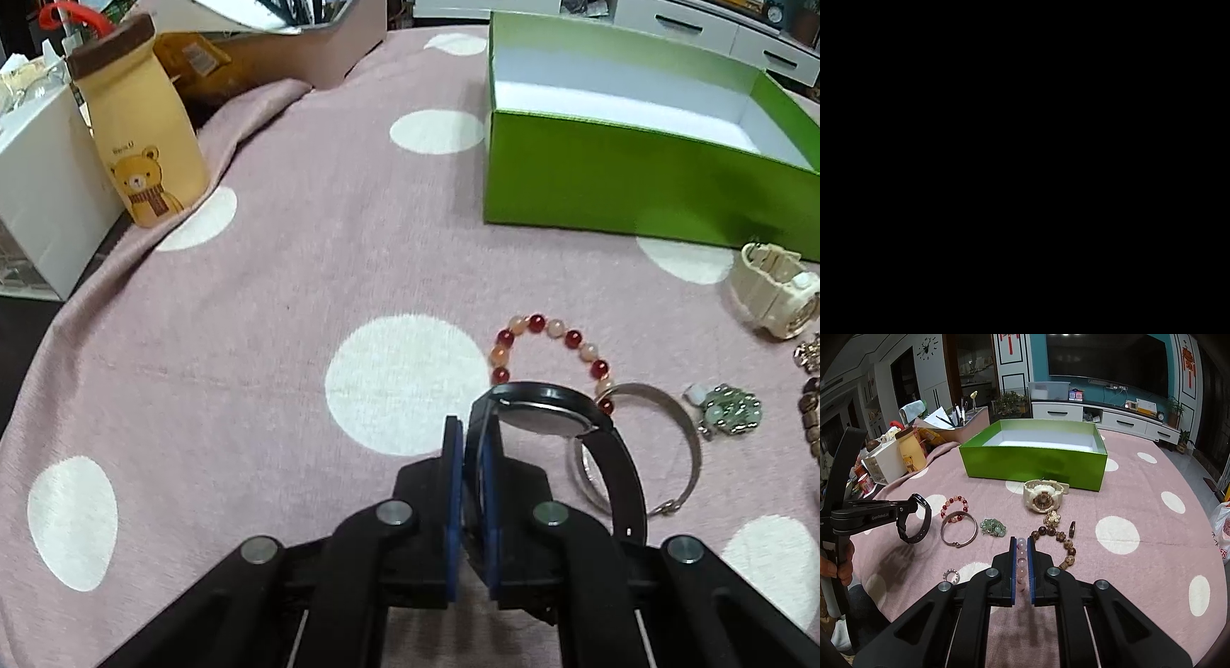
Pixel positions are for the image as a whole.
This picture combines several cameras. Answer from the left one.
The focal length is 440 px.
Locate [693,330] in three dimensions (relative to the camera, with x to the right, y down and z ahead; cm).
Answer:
(14.7, -0.1, 19.3)

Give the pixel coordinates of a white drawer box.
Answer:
(23, 201)

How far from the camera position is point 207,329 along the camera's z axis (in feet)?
0.699

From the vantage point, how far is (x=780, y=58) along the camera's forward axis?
116.1cm

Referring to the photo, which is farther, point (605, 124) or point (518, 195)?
point (518, 195)

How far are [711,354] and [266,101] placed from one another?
0.370 metres

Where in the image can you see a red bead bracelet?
[546, 329]

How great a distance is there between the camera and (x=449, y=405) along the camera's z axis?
0.599 ft

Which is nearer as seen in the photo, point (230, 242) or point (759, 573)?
point (759, 573)

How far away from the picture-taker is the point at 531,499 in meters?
0.080

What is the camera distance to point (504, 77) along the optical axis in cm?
33.9

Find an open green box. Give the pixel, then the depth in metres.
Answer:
(646, 186), 0.199 metres

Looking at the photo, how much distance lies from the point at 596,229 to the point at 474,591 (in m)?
0.200

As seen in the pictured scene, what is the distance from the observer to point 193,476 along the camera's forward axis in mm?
169

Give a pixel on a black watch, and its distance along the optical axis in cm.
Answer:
[553, 412], 11.0 cm

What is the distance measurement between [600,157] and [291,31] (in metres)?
0.286

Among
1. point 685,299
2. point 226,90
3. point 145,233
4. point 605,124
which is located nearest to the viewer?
point 605,124

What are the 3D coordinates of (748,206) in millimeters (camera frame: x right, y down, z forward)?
(197, -74, 191)

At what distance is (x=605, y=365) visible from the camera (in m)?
0.180

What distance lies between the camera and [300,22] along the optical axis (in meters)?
0.330

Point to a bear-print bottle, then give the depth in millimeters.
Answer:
(143, 137), 216 millimeters

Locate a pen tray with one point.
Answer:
[298,37]

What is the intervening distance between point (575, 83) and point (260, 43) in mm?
289
